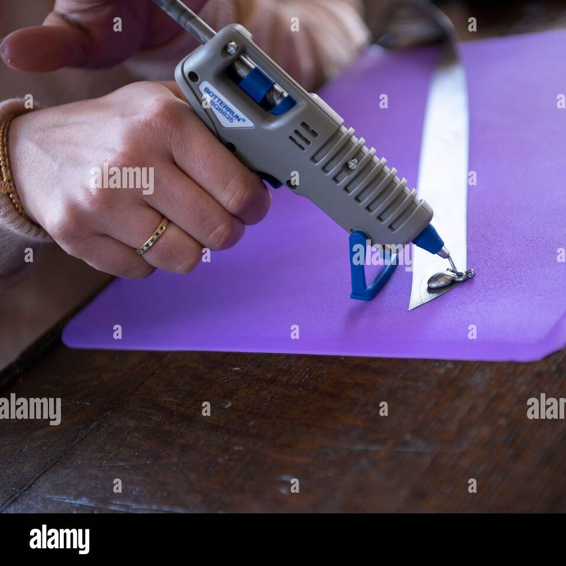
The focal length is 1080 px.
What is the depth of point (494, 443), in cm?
36.8
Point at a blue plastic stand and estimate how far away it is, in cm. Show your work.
Pixel: (361, 270)
Edges: (361, 232), (371, 298)
Span in the image = √((371 − 361)² + (298 − 232)²) = 67 px
Real span ≈ 2.9 cm
Depth = focal length × real span / span in the image = 1080 × 2.9 / 67 = 46.7 cm
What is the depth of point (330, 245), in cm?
50.7
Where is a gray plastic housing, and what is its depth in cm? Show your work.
Pixel: (301, 144)
Edges: (188, 56), (417, 233)
Span in the image = √((417 − 188)² + (233 − 56)²) = 289 px
Real span ≈ 11.5 cm
Depth = focal length × real span / span in the image = 1080 × 11.5 / 289 = 43.0 cm
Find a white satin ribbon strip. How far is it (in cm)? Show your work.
Pixel: (443, 171)
Edges: (429, 301), (452, 42)
Span in the image = √((452 − 429)² + (301 − 42)²) = 260 px
Real span ≈ 13.2 cm
Depth = focal length × real span / span in the image = 1080 × 13.2 / 260 = 54.8 cm
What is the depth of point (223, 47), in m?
0.41
